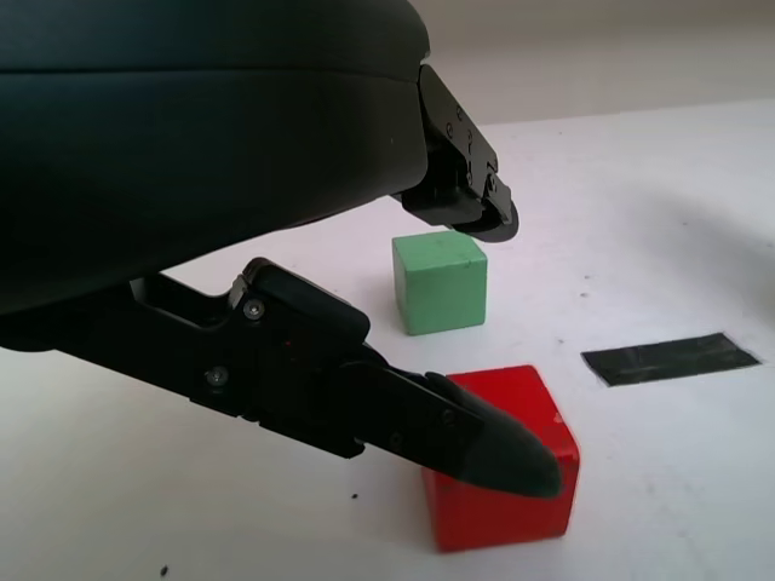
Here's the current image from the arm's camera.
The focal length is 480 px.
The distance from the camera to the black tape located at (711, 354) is 0.250 m.
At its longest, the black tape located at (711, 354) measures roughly 0.080 m.
